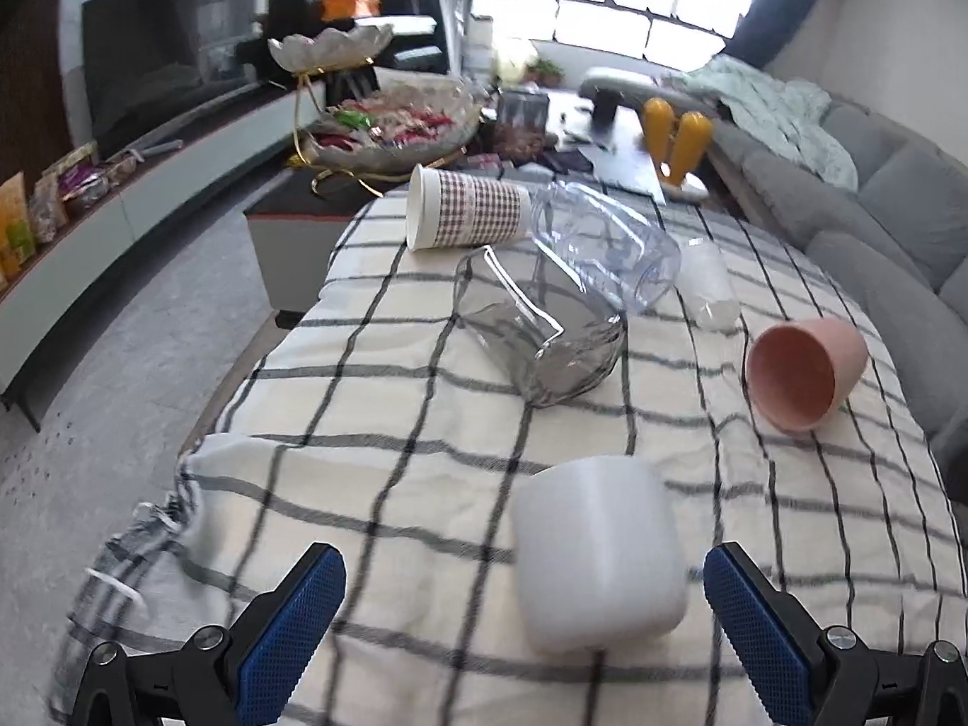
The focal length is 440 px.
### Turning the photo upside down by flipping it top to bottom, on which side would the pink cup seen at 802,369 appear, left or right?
right

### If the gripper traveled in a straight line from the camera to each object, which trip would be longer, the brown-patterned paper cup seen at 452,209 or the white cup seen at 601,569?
the brown-patterned paper cup

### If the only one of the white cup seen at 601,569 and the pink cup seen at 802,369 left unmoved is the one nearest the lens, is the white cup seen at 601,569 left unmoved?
yes

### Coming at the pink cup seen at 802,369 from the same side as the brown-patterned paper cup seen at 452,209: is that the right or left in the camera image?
left

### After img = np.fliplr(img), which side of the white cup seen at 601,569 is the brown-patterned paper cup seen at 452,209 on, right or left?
right

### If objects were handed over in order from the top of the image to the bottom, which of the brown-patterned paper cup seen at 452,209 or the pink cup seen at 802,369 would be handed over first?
the brown-patterned paper cup

